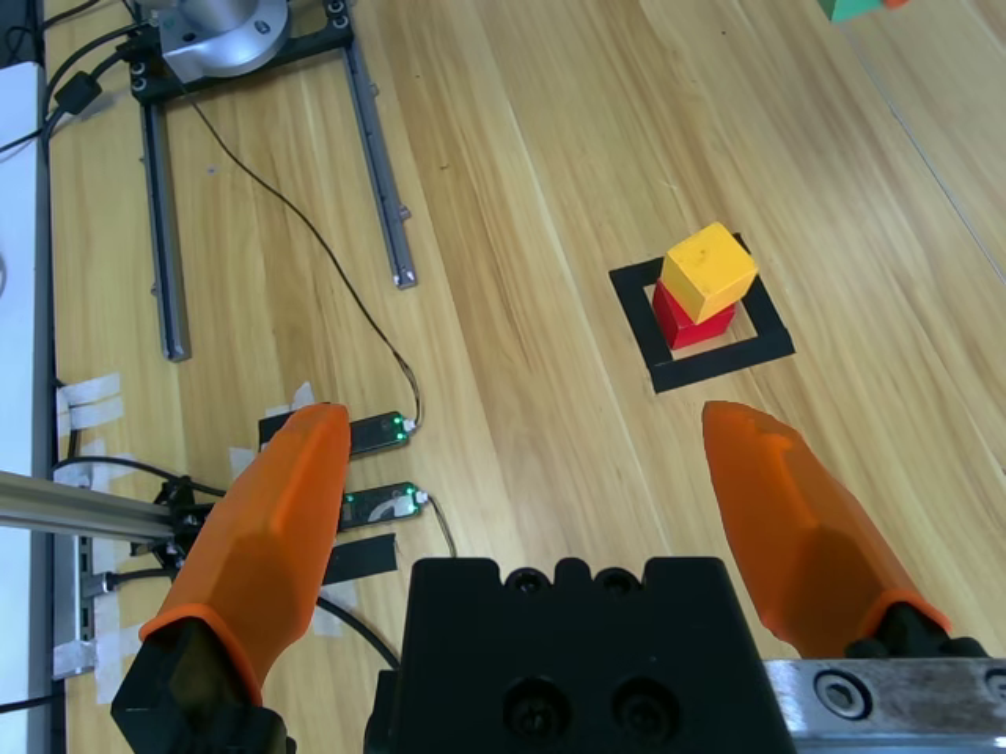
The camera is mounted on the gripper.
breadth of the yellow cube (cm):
4.9
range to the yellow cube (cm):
36.9
